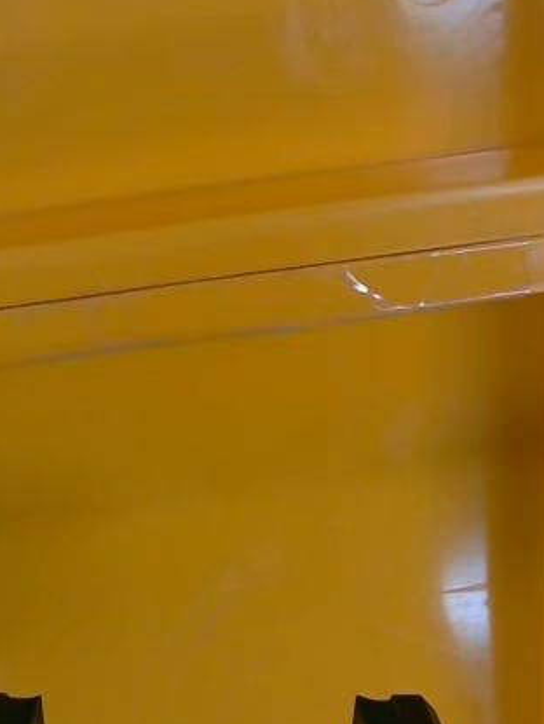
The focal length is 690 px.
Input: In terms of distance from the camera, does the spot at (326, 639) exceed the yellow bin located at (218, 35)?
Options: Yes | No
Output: Yes
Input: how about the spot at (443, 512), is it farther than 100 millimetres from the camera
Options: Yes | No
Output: Yes
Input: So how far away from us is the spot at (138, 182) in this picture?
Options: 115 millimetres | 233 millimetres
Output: 233 millimetres
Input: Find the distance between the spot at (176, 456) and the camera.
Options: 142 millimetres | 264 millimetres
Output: 264 millimetres
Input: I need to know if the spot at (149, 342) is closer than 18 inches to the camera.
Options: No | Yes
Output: Yes
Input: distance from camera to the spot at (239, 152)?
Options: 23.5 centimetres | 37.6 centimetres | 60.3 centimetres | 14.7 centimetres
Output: 23.5 centimetres
